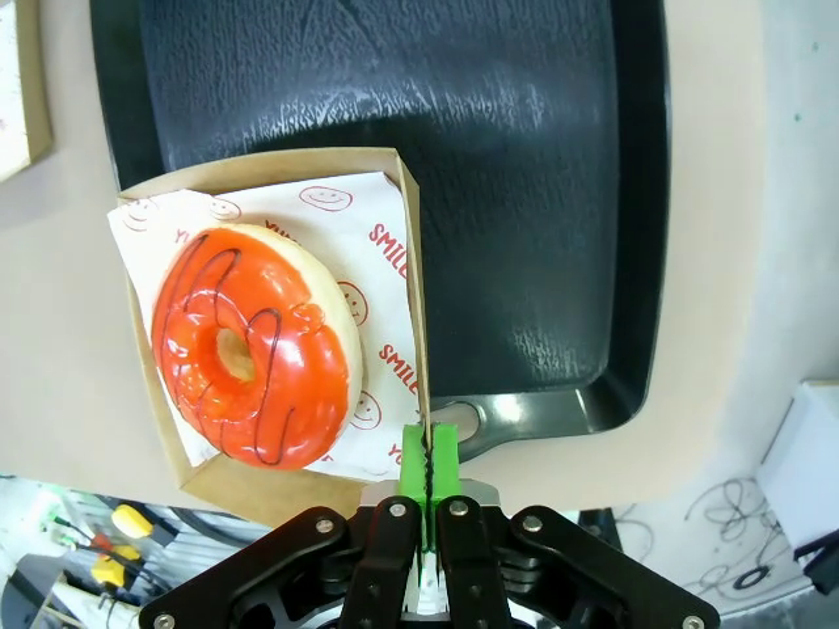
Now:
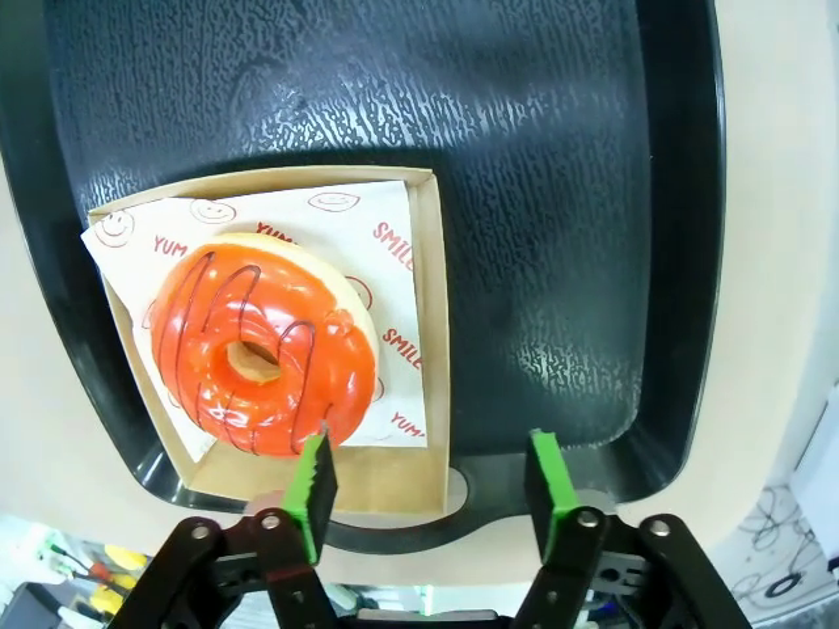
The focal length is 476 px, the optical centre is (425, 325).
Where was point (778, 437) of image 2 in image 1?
[721, 392]
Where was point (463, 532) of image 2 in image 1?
[476, 453]
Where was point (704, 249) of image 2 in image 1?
[654, 240]
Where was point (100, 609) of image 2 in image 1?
[100, 580]
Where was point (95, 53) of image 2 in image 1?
[200, 63]
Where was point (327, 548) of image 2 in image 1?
hidden
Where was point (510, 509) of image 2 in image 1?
[512, 435]
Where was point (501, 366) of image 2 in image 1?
[508, 322]
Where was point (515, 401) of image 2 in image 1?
[517, 350]
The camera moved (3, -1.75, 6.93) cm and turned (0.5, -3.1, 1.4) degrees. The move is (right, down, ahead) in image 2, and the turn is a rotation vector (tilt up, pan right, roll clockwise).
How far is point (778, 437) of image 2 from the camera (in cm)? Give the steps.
Same point in image 1: (721, 392)
Lens distortion: too large to triangulate
Estimated depth ≈ 20.9 cm
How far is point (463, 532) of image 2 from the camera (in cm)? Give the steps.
Same point in image 1: (476, 453)
Lens distortion: too large to triangulate
Estimated depth ≈ 20.8 cm
